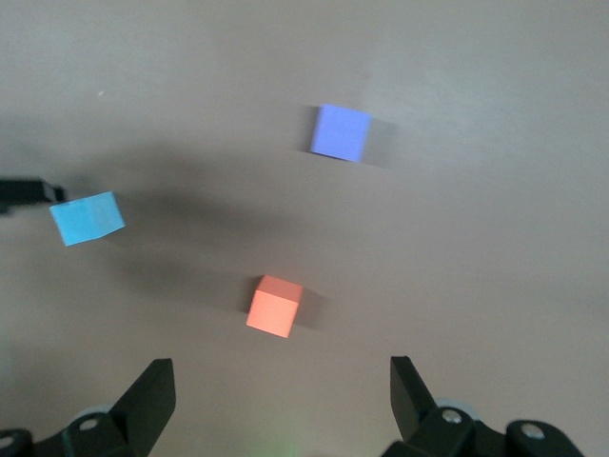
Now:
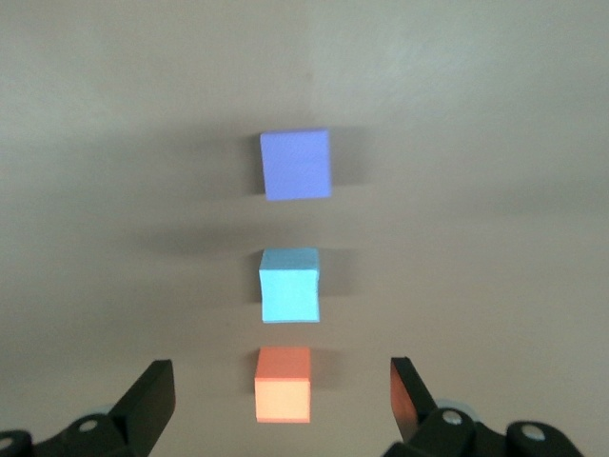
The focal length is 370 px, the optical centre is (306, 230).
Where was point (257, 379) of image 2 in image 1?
[257, 290]
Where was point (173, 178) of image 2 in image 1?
[245, 120]
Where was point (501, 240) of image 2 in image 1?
[474, 243]
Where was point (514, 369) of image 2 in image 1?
[456, 356]
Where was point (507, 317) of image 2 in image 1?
[462, 309]
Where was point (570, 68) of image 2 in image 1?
[555, 127]
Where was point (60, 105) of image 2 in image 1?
[184, 43]
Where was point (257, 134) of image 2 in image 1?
[317, 107]
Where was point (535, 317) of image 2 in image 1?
[484, 315]
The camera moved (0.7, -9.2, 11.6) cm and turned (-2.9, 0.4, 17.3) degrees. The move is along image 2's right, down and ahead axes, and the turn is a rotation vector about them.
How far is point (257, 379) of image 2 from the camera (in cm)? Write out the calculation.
Match in image 1: (257, 290)
Lens distortion: small
Without the rotation = (257, 290) rotated by (2.9, -0.4, -17.3) degrees = (272, 283)
Disparity in y = 283 - 379 = -96 px
Pixels from centre = 283 - 230 = 53 px
Depth = (focal length * move down - pixels from centre * move ahead) / disparity = (370 * (-9.2) - 53 * 11.6) / (-96) = (-3404 - 614.8) / (-96) = -4018.8 / (-96) = 41.9 cm
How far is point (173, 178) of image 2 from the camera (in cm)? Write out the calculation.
Match in image 1: (245, 120)
Lens distortion: small
Without the rotation = (245, 120) rotated by (2.9, -0.4, -17.3) degrees = (208, 123)
Disparity in y = 123 - 178 = -55 px
Pixels from centre = 123 - 230 = -107 px
Depth = (focal length * move down - pixels from centre * move ahead) / disparity = (370 * (-9.2) - (-107) * 11.6) / (-55) = (-3404 - (-1241.2)) / (-55) = -2162.8 / (-55) = 39.3 cm
